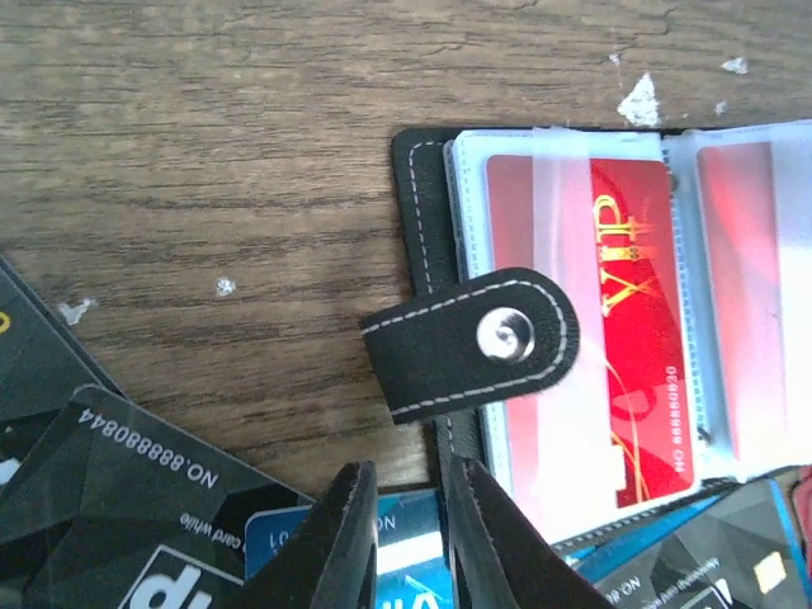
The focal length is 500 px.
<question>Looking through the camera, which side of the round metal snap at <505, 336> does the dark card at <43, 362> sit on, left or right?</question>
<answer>left</answer>
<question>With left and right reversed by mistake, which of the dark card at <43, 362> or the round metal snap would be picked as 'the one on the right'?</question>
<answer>the dark card</answer>
